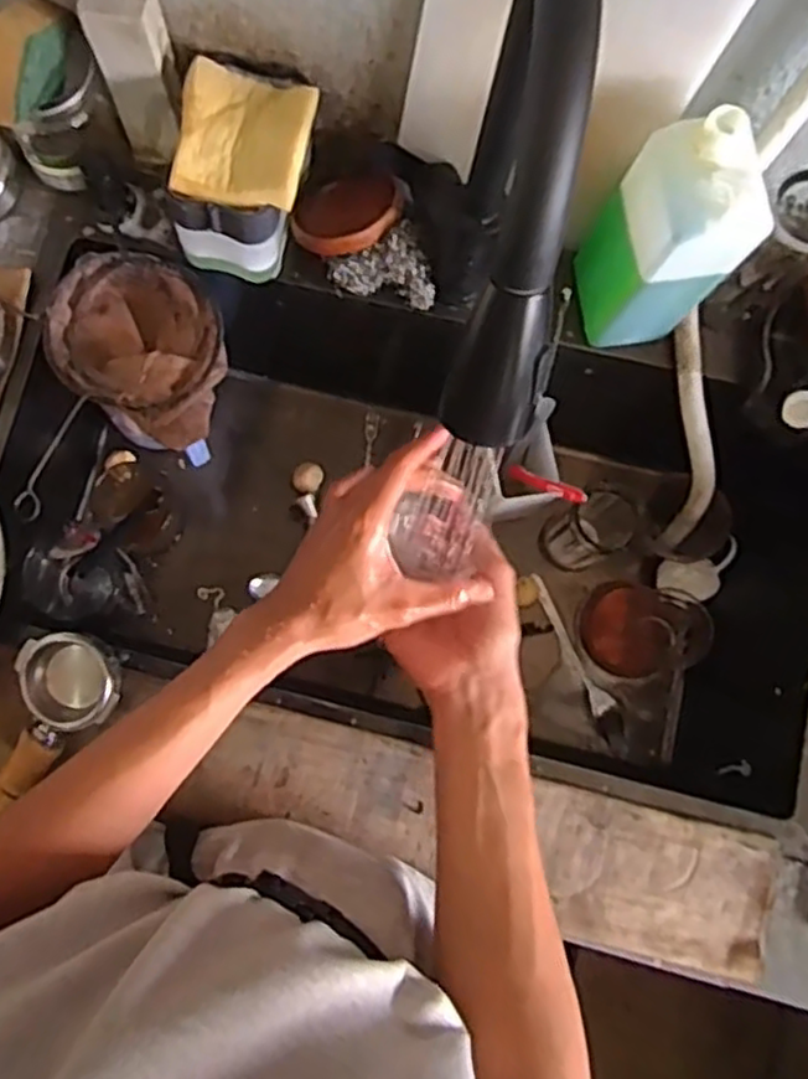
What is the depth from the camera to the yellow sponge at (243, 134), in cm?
63.7
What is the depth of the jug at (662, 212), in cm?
62.3
